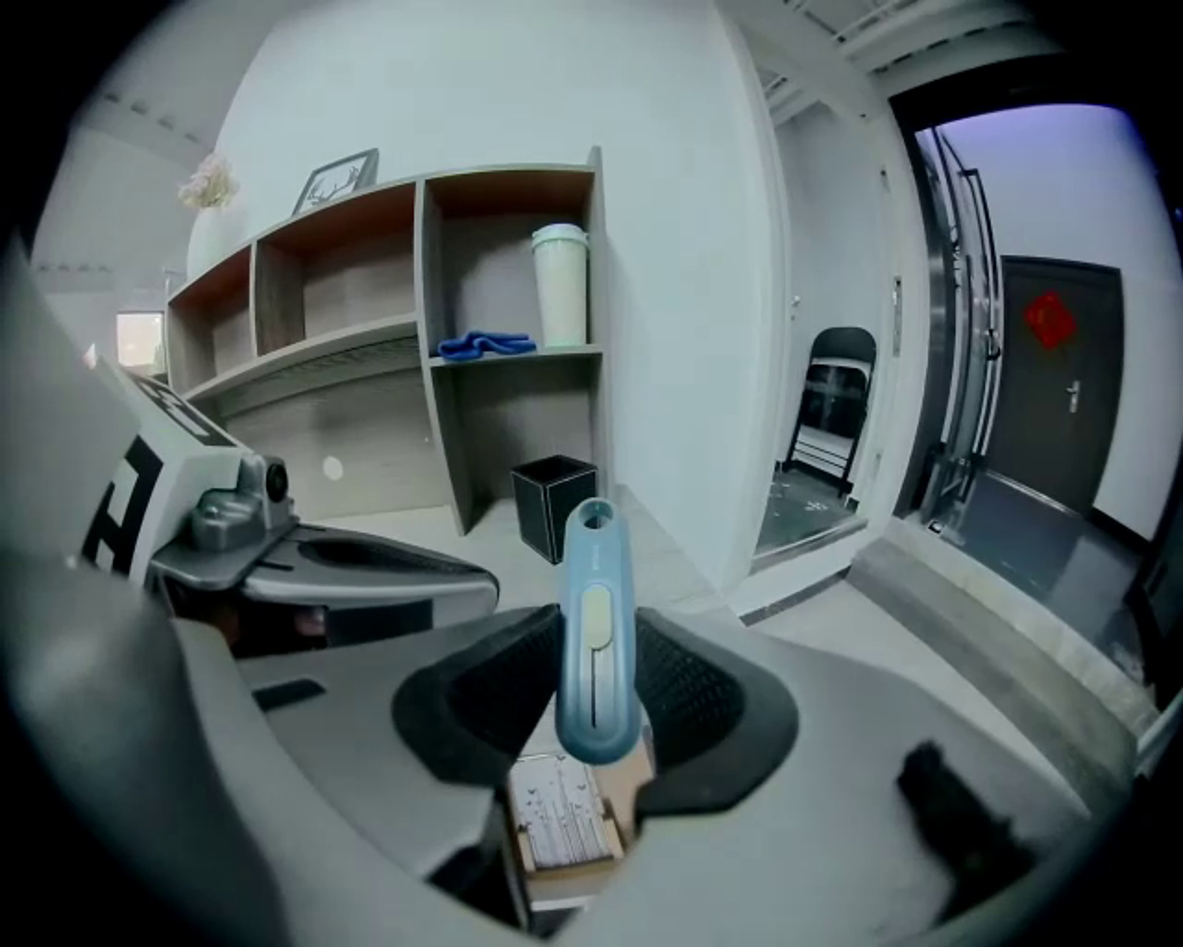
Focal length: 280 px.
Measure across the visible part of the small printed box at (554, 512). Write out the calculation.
True span ≈ 15.6 cm
Edges: (554, 455), (554, 563)
Span in pixels = 563 − 455 = 108 px
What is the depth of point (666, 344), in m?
0.525
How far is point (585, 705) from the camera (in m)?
0.084
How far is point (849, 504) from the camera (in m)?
1.176
